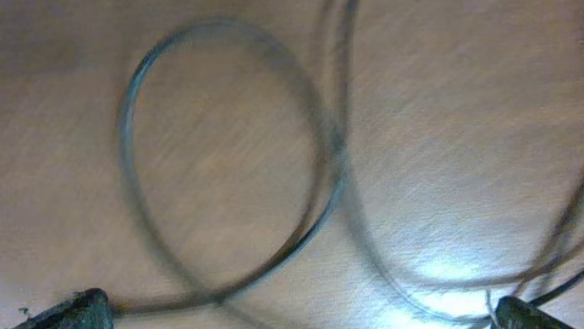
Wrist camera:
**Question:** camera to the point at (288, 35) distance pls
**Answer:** The camera is 17.0 centimetres from the point at (288, 35).

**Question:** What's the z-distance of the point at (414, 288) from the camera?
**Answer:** Around 18.7 centimetres.

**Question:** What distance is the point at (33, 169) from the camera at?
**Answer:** Estimated at 17.5 centimetres.

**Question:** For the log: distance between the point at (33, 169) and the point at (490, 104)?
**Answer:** They're about 20.6 centimetres apart.

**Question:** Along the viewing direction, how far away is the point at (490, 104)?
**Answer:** 17.6 centimetres, roughly.

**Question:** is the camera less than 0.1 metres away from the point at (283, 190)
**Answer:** Nope.

